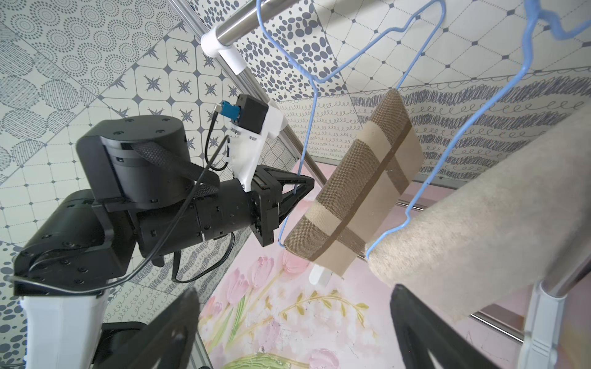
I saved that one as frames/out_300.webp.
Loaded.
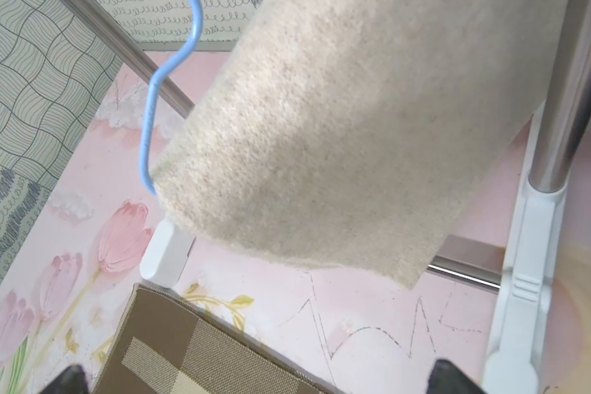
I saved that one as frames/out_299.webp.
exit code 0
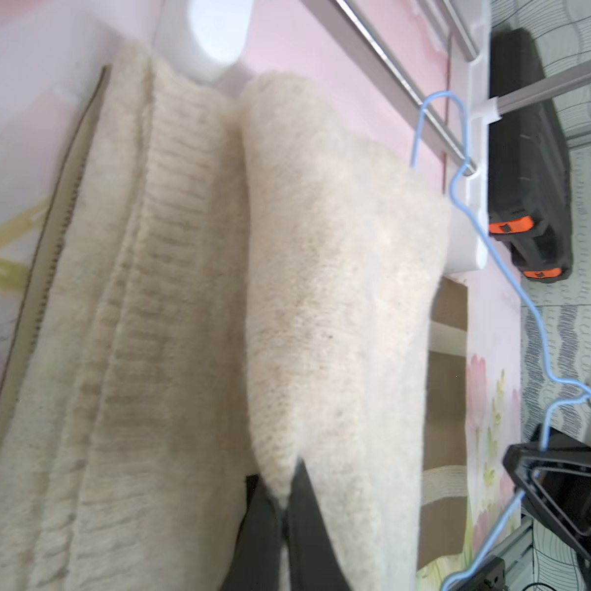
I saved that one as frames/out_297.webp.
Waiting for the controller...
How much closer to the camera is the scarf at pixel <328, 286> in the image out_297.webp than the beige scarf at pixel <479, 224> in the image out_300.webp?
3.9 in
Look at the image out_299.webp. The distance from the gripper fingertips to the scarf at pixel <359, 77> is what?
approx. 4.3 in
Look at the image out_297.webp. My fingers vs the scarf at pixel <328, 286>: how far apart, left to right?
right: 0.5 in
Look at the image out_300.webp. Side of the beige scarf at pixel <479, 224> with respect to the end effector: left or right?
right
